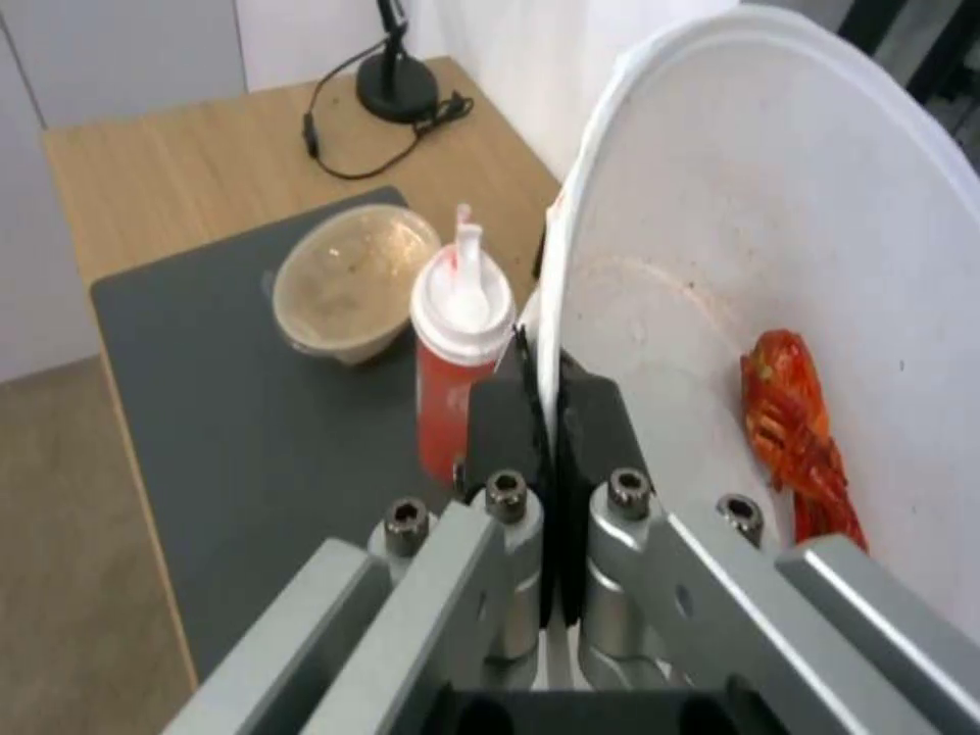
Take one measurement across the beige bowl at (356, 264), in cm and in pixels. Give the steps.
Actual span: about 19.2 cm
Edges: (317, 355), (382, 205)
Span in pixels = sqrt((382 - 317)^2 + (355 - 205)^2) = 163 px
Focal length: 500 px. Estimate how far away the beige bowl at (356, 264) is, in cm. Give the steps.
Depth = focal length * actual span / span in pixels = 500 * 19.2 / 163 = 58.9 cm
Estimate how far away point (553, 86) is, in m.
0.825
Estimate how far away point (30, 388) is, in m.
1.214
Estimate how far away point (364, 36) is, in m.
1.188
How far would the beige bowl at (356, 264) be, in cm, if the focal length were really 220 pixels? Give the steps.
Depth = focal length * actual span / span in pixels = 220 * 19.2 / 163 = 25.9 cm
